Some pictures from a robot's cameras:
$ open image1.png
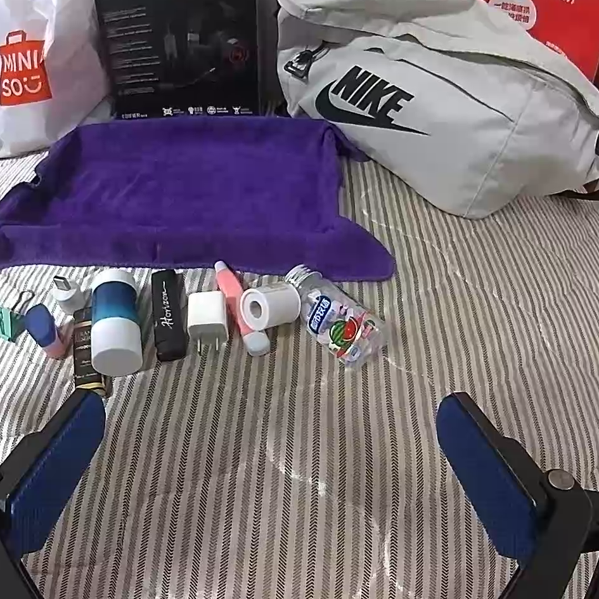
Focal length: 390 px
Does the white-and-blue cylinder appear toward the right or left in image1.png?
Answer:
Left.
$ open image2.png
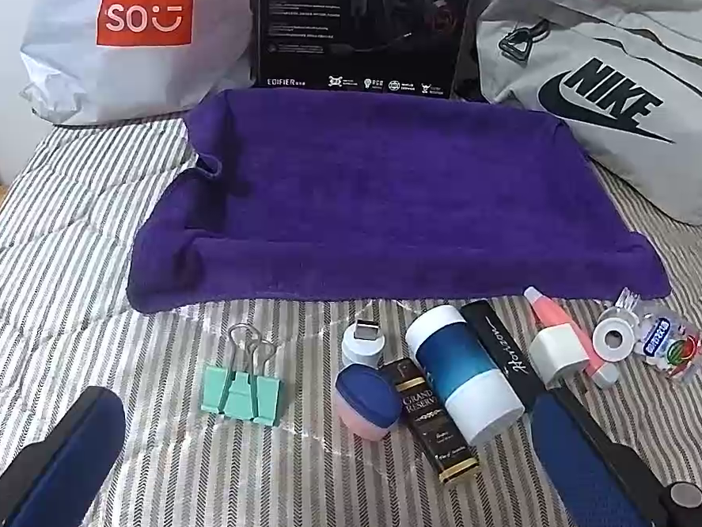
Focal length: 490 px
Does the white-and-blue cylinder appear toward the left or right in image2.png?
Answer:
Right.
